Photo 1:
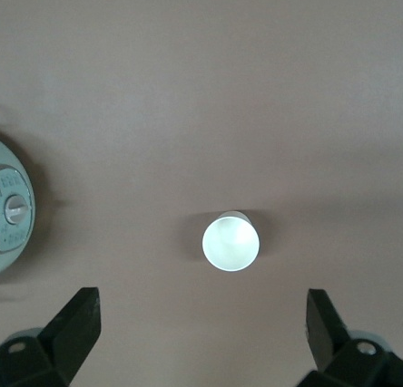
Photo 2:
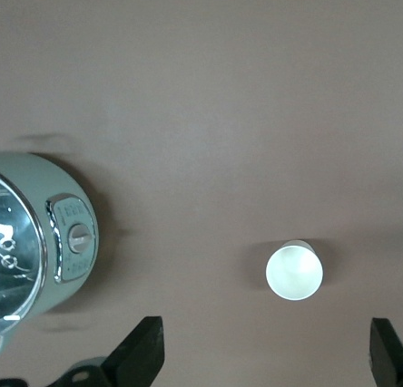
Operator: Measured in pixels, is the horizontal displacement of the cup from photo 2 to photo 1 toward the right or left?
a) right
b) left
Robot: b
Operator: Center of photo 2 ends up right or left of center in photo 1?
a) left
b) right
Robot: a
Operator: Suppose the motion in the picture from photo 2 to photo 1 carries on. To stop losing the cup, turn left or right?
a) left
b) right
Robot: a
